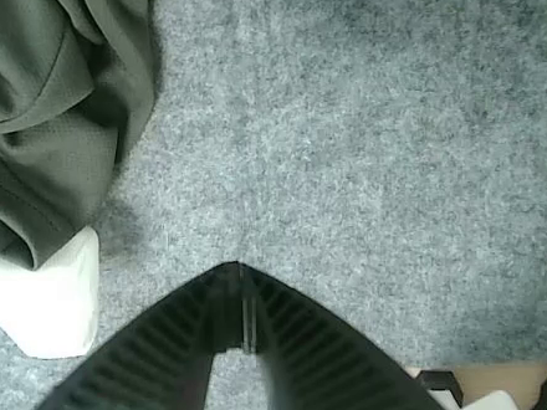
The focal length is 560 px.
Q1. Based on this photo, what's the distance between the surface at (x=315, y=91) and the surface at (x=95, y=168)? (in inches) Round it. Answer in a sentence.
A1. The straight-line distance between the surface at (x=315, y=91) and the surface at (x=95, y=168) is 3in.

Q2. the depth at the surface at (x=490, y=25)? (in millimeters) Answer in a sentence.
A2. From the viewpoint of this photo, the surface at (x=490, y=25) is 193mm away.

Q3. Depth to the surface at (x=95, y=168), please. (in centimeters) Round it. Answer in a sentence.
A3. The z-distance from the camera to the surface at (x=95, y=168) is 20cm.

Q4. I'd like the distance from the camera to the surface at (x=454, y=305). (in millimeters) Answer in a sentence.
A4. The distance between the lens and the surface at (x=454, y=305) is 227mm.

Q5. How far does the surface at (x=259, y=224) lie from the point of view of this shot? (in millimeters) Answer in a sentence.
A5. Measured from the camera, the surface at (x=259, y=224) is 222mm away.

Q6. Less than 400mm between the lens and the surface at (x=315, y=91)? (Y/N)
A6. Y

